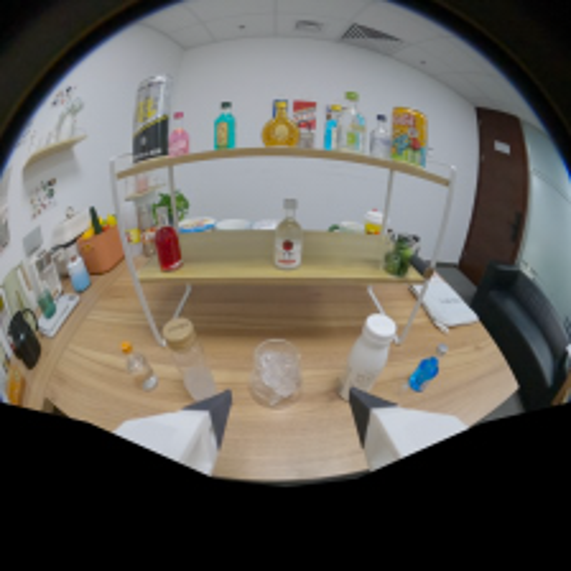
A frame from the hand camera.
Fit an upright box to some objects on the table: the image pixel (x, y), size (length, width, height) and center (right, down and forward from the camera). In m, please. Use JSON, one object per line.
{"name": "white bottle", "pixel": [179, 335], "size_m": [0.042, 0.039, 0.144], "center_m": [-0.122, 0.114, 0.268]}
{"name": "white bottle", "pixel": [368, 358], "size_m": [0.046, 0.032, 0.156], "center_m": [0.102, 0.113, 0.271]}
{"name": "small bottle with orange cap", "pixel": [141, 373], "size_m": [0.044, 0.025, 0.098], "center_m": [-0.231, 0.132, 0.276]}
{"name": "small blue bottle", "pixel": [426, 370], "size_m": [0.039, 0.030, 0.099], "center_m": [0.234, 0.138, 0.292]}
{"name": "glass of ice", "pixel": [276, 365], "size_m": [0.075, 0.071, 0.075], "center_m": [-0.015, 0.133, 0.309]}

